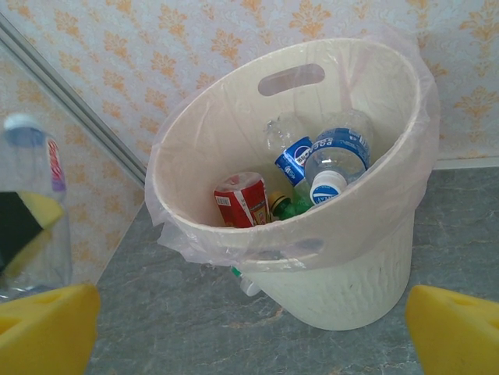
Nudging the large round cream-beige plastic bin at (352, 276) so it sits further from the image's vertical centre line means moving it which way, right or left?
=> Right
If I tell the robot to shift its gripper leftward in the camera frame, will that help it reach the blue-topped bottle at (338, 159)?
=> No
